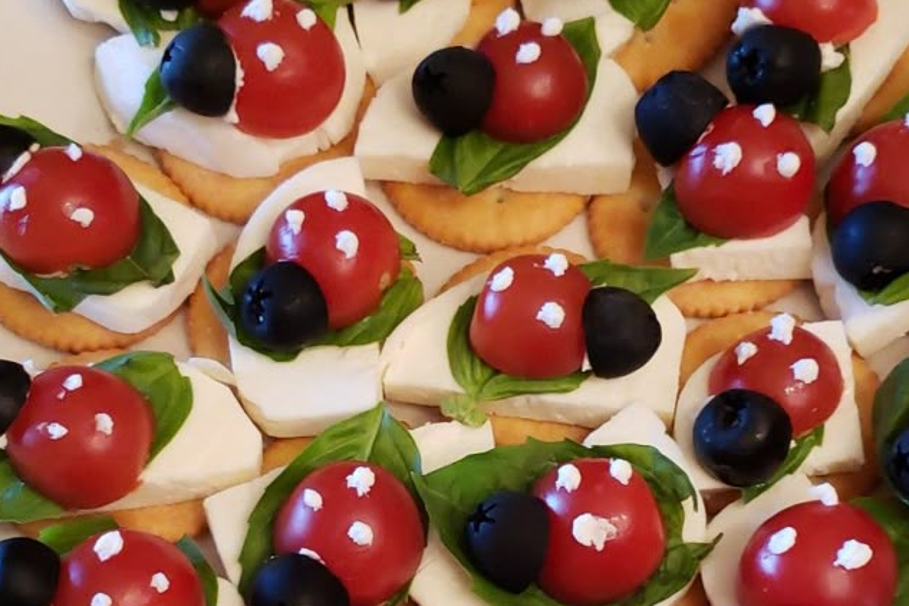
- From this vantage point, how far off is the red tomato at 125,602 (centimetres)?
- Around 40.6 centimetres.
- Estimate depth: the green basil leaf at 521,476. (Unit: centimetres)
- The green basil leaf at 521,476 sits about 42.9 centimetres away.
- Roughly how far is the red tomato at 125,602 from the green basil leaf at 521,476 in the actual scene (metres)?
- I get 0.082 metres.
